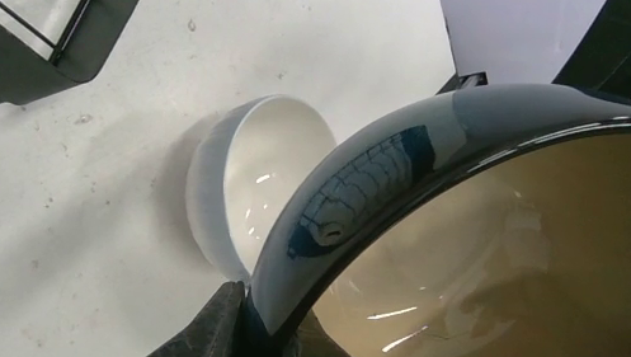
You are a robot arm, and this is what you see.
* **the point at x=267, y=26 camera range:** 41.6 centimeters
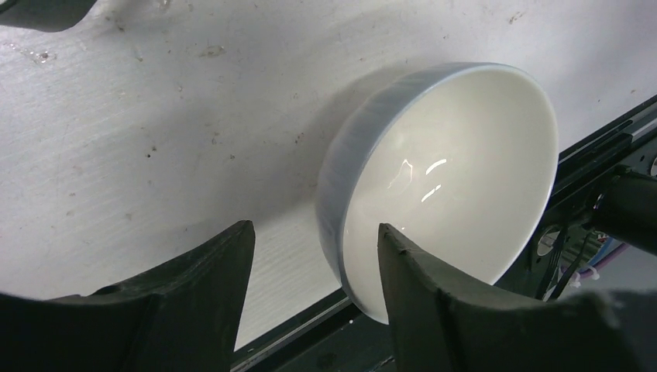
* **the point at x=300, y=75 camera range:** 15.5 centimeters
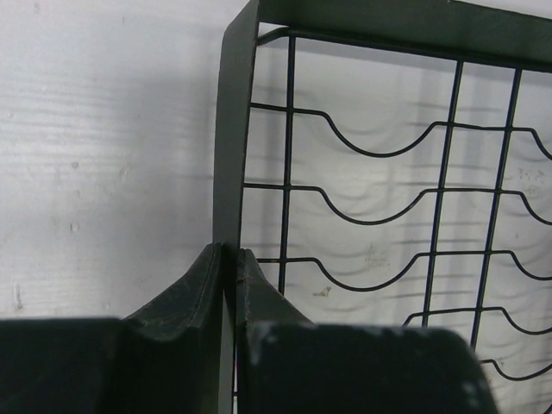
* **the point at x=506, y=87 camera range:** 23.4 centimeters
